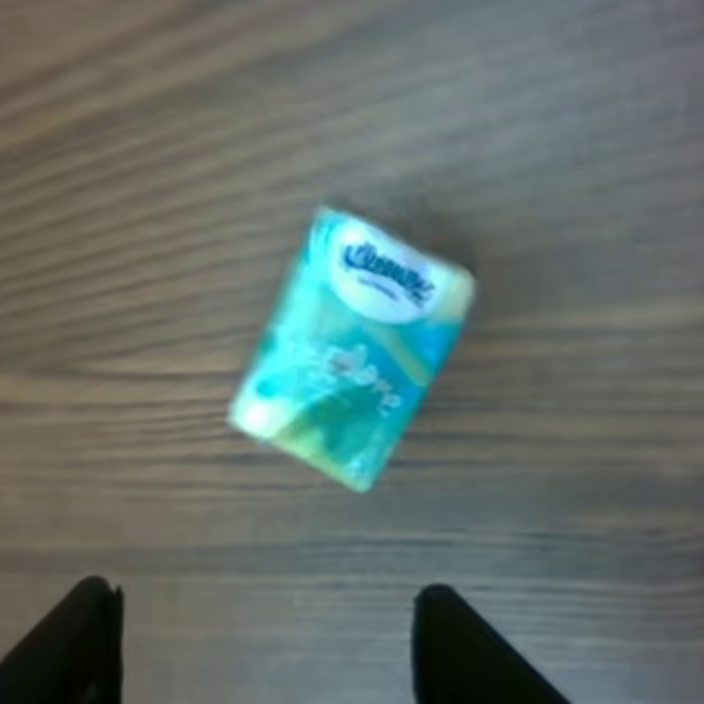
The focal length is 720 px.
Tip to tip, the teal plastic Kleenex tissue pack at column 369, row 314 measures about 2.8 inches.
To fit around the teal plastic Kleenex tissue pack at column 369, row 314, the fingers should spread 1.9 inches.
The depth of the teal plastic Kleenex tissue pack at column 369, row 314 is 8.1 inches.
